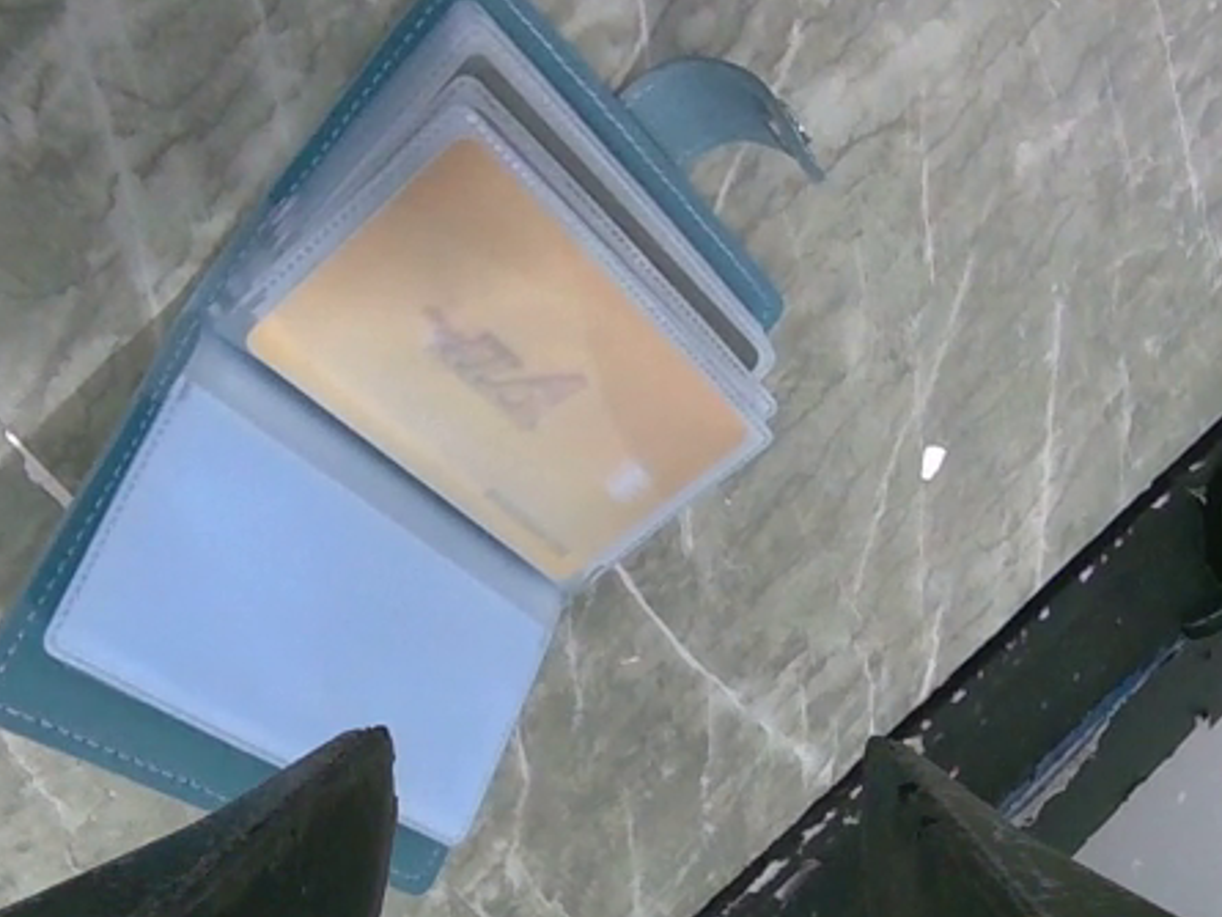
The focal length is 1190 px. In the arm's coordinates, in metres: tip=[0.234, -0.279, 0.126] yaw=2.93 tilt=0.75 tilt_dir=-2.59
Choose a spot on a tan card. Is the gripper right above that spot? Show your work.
Tan card: at (459, 330)
Spot straight below the gripper: (356, 547)
Error right in the picture ≈ 0.020 m
Error up in the picture ≈ 0.040 m
Picture right, in the arm's axes = (cos(yaw), sin(yaw)) = (cos(2.93), sin(2.93)) = (-0.978, 0.210)
Picture up, in the arm's axes = (-sin(yaw), cos(yaw)) = (-0.210, -0.978)
Move = error right · picture right + error up · picture up = 0.020 · (-0.978, 0.210) + 0.040 · (-0.210, -0.978) = (-0.028, -0.035) m
New position = tip + move = (0.234, -0.279) + (-0.028, -0.035) = (0.206, -0.314) m
Length of the move = √((-0.028)² + (-0.035)²) = 0.045 m
Lined up (within 0.02 m)? 0.045 ≥ 0.02, so no
